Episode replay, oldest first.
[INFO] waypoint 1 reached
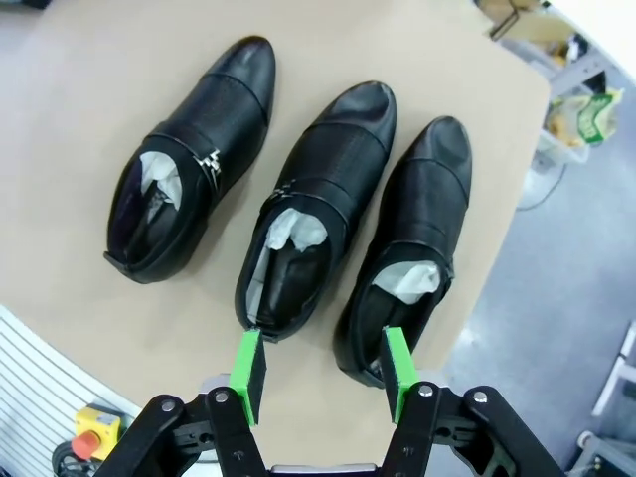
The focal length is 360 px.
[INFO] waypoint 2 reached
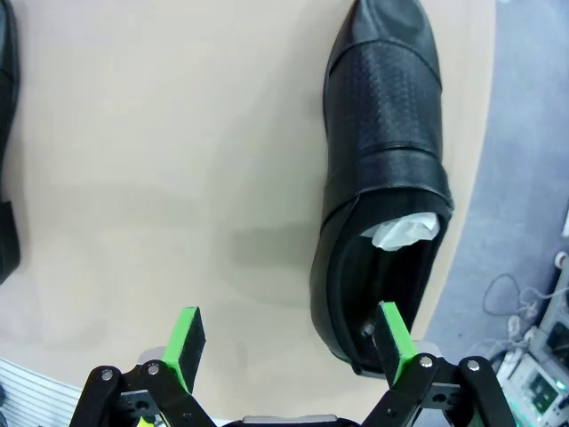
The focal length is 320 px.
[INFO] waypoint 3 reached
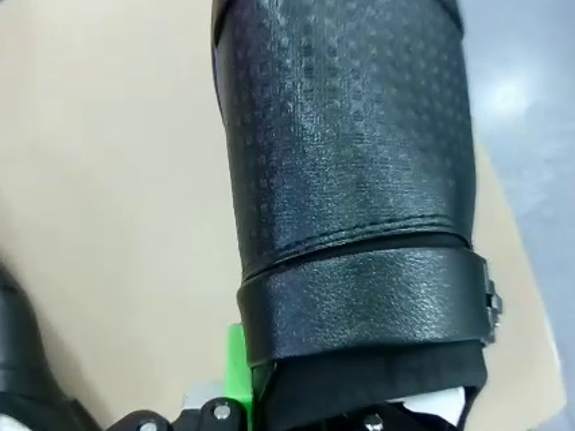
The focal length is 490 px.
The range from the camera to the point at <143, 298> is 40 centimetres.
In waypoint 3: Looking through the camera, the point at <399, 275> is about 10 centimetres away.
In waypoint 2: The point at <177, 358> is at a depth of 10 centimetres.
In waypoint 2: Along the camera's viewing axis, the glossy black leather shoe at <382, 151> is 16 centimetres out.
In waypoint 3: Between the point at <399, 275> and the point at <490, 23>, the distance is 140 centimetres.
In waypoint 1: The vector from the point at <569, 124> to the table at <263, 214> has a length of 142 centimetres.
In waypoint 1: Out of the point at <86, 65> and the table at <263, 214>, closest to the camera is the table at <263, 214>.
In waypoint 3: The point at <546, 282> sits 129 centimetres from the camera.
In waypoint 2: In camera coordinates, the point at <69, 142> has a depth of 22 centimetres.
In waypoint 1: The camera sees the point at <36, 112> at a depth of 36 centimetres.
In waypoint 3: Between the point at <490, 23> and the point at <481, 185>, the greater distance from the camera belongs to the point at <490, 23>.
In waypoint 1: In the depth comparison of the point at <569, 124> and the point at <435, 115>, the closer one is the point at <435, 115>.
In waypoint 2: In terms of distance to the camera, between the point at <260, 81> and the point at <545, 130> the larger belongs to the point at <545, 130>.
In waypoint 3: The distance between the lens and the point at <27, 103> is 38 centimetres.
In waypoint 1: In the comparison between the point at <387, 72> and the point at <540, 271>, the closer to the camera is the point at <387, 72>.
